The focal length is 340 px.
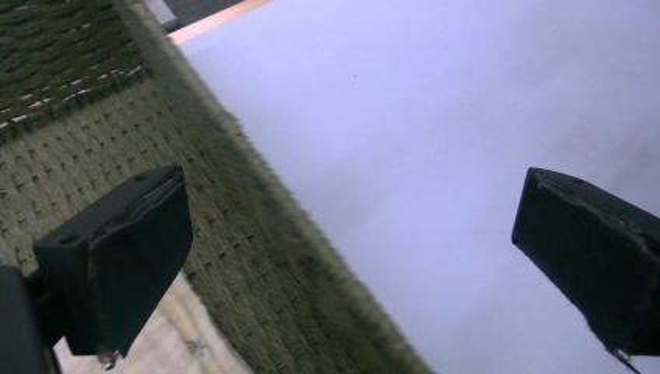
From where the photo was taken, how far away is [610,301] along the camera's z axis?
0.214 feet

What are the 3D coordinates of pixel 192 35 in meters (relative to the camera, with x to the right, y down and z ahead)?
(-0.131, -0.144, 0.318)

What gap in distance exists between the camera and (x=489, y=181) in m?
0.248

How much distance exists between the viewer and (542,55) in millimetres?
306

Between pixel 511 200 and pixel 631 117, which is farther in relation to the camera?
pixel 631 117

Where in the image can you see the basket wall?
(257, 234)

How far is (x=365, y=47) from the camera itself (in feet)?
1.014

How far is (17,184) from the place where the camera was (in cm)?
23.9

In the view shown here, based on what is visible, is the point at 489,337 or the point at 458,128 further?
the point at 458,128

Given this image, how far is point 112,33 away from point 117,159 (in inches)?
3.81

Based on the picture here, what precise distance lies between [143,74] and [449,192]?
268 mm

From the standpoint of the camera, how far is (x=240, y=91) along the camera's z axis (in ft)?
0.932

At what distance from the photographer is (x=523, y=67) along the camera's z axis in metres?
0.299

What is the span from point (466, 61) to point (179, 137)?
0.828 ft

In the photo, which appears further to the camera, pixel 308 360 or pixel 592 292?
pixel 308 360

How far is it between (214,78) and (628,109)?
34.9cm

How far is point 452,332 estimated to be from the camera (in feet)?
0.660

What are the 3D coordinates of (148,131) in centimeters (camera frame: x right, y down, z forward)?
(-14.0, -4.3, 26.0)
